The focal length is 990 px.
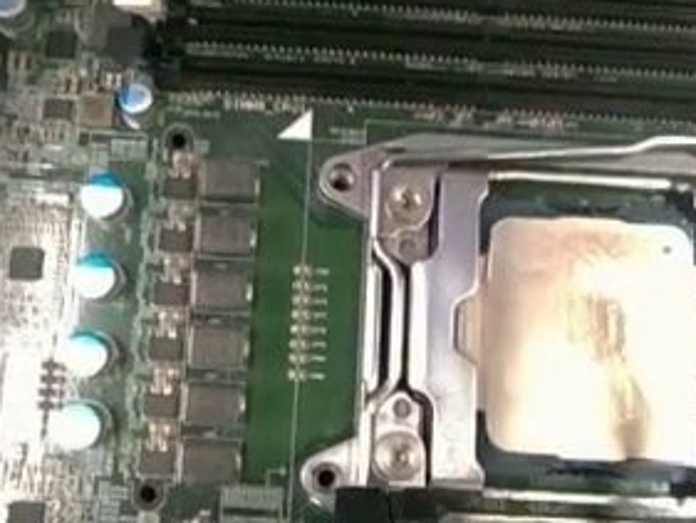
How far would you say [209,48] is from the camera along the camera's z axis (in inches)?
7.49

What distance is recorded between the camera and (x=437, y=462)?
0.589 feet

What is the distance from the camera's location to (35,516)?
17.9 centimetres

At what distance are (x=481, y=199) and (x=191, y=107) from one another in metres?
0.059

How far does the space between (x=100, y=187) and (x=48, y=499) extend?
5.7cm

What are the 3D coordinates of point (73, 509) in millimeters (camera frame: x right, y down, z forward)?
(-49, 44, 180)

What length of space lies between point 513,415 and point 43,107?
0.348 feet

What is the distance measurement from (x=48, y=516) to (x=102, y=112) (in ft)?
0.244

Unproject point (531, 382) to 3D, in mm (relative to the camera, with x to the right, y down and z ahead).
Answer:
(33, 21, 181)

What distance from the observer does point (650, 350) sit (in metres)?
0.183

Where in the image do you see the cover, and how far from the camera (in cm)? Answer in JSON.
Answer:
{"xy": [409, 296], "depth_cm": 18.4}

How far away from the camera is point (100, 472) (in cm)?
18.1

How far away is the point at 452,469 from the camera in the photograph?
17.9 centimetres

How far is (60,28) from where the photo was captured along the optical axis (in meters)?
0.190

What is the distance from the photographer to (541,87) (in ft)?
0.636

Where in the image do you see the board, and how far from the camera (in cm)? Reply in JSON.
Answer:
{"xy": [283, 370], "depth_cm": 18.5}

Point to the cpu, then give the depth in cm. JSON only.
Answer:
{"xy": [590, 338], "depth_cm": 18.2}
